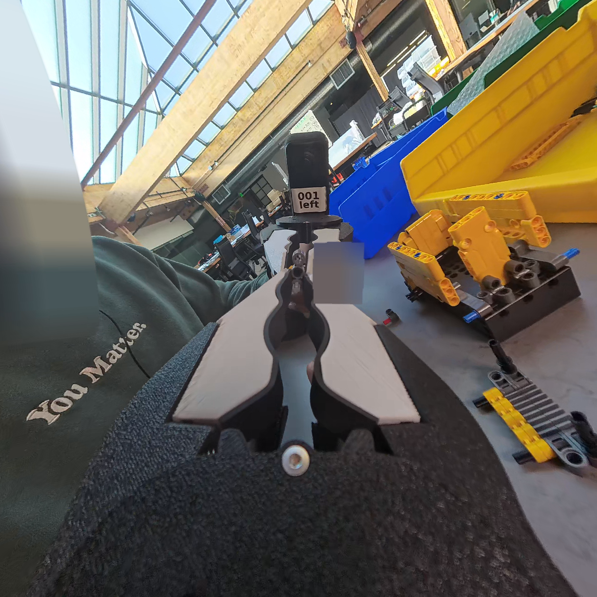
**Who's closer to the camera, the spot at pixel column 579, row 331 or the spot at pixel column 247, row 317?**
The spot at pixel column 247, row 317.

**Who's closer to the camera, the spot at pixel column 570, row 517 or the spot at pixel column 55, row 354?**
The spot at pixel column 570, row 517.

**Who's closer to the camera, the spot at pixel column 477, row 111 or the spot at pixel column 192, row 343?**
The spot at pixel column 192, row 343.

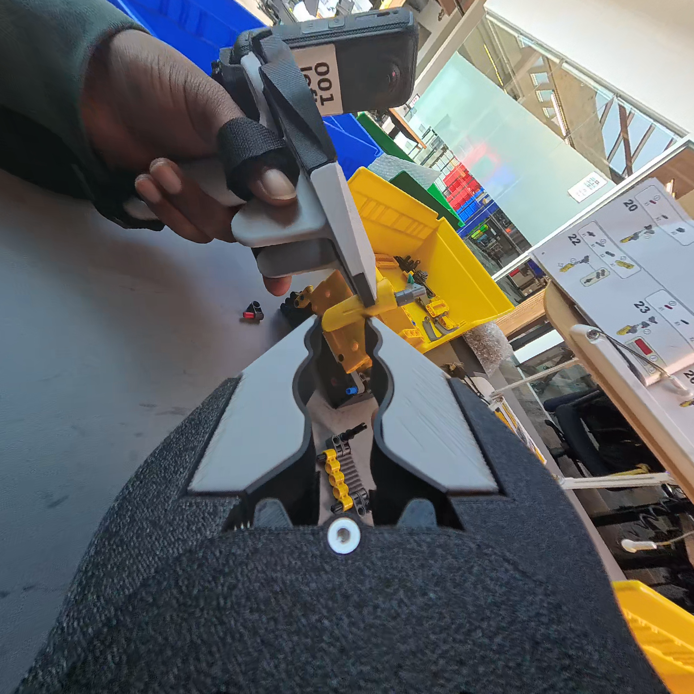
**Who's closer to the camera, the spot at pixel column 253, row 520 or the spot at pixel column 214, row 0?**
The spot at pixel column 253, row 520.

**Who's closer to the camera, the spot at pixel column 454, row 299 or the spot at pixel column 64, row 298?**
The spot at pixel column 64, row 298.

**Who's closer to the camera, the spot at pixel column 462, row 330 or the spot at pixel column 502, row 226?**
The spot at pixel column 462, row 330.

